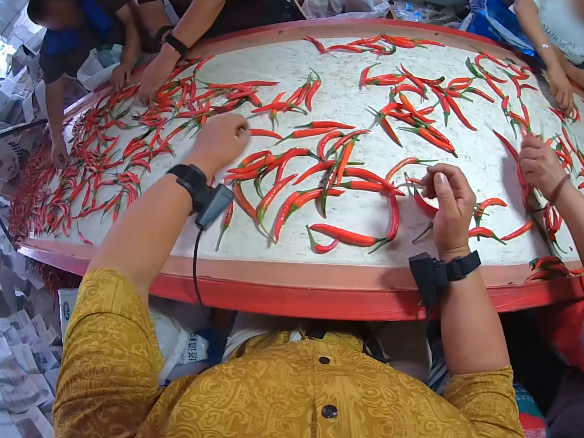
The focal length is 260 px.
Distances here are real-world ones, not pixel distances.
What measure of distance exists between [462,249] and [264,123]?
1.292ft

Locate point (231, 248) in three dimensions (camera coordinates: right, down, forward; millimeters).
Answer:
(-98, 47, 403)

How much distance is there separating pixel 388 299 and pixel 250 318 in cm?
31.1

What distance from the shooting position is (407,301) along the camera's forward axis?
0.321 m

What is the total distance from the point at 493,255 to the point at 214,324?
0.715 m

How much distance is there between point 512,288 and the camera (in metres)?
0.285

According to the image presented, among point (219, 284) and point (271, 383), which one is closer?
point (271, 383)

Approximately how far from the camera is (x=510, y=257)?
31.4cm

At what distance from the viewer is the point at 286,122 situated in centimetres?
45.1

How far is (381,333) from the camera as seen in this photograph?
42.1 cm

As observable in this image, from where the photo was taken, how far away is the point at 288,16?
0.649 meters

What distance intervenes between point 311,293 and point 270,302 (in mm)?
60

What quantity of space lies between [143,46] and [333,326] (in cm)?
108.1

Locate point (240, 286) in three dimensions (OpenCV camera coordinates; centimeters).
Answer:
(-7.8, 10.1, 36.8)

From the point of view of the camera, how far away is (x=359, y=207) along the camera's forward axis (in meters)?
0.385

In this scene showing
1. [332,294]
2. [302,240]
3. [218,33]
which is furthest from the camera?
[218,33]

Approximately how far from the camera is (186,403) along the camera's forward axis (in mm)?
159

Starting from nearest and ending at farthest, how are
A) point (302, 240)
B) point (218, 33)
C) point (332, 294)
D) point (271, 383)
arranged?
point (271, 383) < point (332, 294) < point (302, 240) < point (218, 33)

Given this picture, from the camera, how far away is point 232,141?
36.8cm

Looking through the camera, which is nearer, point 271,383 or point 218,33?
point 271,383

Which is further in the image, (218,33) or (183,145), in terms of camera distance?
(218,33)

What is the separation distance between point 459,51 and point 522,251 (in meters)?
0.488

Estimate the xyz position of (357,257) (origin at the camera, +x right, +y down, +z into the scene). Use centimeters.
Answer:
(9.7, 5.6, 36.9)
